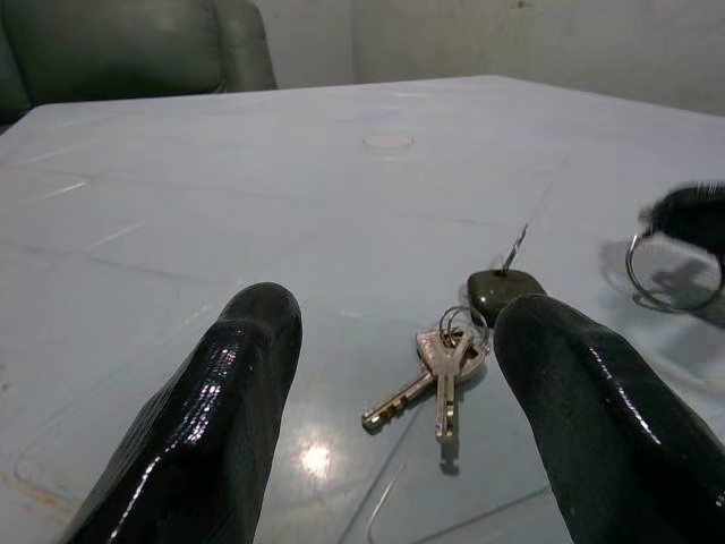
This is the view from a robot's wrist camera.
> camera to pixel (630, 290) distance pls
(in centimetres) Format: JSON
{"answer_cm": 21.4}
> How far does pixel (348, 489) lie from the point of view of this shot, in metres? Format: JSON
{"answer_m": 0.132}
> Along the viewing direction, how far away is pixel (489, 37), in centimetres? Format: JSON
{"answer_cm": 98.8}
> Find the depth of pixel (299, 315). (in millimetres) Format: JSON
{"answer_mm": 110}
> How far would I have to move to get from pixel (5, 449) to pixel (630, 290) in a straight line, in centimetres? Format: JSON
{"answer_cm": 25.1}
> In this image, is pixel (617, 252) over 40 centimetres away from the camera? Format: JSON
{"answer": false}
